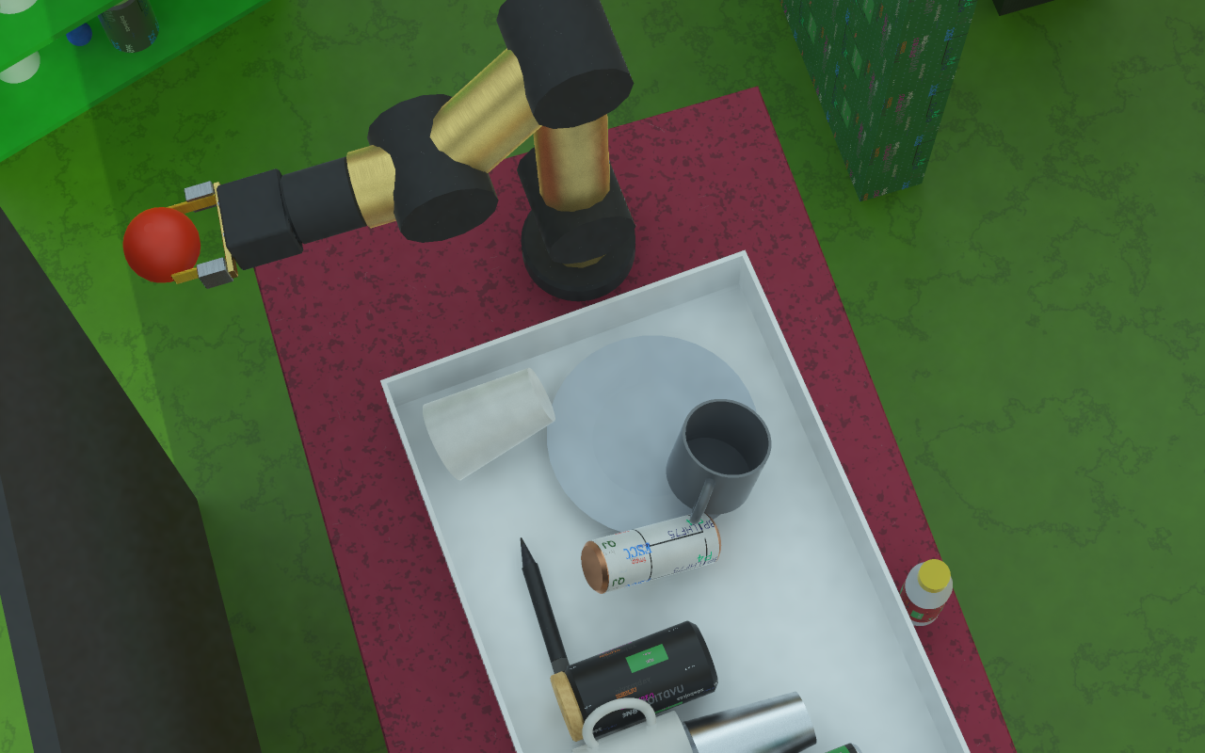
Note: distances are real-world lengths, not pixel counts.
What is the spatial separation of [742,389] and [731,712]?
13.73 inches

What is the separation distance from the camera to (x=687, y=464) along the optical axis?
1990mm

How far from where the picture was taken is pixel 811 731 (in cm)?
193.7

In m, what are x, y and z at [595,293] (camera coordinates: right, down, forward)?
(-0.007, -0.088, 2.147)

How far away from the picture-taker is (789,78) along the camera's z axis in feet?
10.359

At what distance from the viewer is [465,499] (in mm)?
2085

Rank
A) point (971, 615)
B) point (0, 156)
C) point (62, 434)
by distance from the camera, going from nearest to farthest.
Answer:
point (62, 434), point (971, 615), point (0, 156)

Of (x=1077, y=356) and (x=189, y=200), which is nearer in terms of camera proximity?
(x=189, y=200)

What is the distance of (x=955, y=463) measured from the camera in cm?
293.1

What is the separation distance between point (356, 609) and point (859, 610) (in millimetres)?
508

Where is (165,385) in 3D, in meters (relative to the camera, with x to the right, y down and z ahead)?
(-0.645, 0.013, 2.989)

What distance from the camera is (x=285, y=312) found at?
2165 mm

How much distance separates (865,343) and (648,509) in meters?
1.009

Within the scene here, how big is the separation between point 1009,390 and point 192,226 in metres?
1.493

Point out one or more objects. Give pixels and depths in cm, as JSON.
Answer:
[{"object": "mug", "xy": [717, 457], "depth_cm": 206.8}]

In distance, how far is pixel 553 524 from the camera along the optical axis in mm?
2074

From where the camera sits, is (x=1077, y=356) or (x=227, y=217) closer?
(x=227, y=217)

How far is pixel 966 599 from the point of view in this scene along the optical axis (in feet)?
9.382
